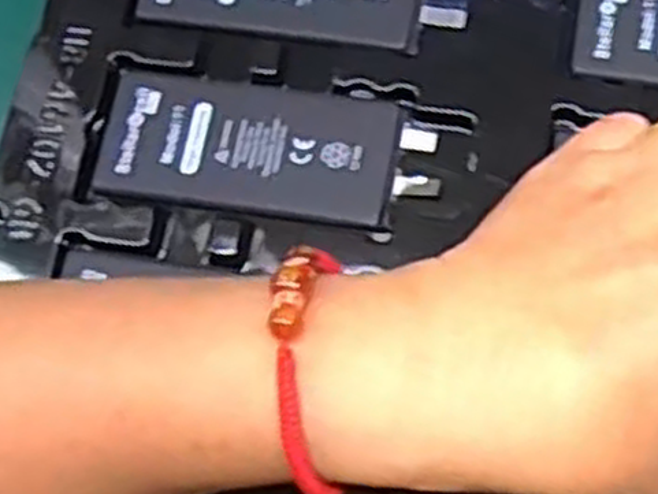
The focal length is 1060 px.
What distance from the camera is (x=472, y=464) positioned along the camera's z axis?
232 mm

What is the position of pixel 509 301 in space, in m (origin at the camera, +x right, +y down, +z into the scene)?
(0.041, 0.012, 0.238)

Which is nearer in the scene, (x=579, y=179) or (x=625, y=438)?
(x=625, y=438)

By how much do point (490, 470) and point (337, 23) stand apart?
0.178 m

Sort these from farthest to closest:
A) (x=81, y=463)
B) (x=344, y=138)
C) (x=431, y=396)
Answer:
(x=344, y=138), (x=81, y=463), (x=431, y=396)

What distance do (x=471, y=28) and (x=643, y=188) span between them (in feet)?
0.383

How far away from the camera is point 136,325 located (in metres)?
0.259

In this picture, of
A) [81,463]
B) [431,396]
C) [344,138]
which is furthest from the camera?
[344,138]

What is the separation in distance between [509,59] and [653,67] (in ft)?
0.155

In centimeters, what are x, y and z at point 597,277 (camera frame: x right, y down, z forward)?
(6.2, 0.7, 24.1)

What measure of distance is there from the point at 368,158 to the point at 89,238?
92 mm

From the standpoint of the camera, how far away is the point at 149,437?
0.250 m

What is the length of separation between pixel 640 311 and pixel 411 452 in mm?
60

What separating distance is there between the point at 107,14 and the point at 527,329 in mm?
201

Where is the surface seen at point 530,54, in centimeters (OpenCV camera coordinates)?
(6.6, -6.4, 34.1)

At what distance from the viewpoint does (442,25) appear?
0.353 m

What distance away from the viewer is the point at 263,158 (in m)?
0.348

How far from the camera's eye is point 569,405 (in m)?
0.230

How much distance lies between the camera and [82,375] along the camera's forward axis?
259 mm

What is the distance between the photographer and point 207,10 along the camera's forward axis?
0.365 m

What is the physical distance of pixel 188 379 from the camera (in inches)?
9.70

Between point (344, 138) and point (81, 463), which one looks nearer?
point (81, 463)

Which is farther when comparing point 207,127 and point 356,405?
point 207,127
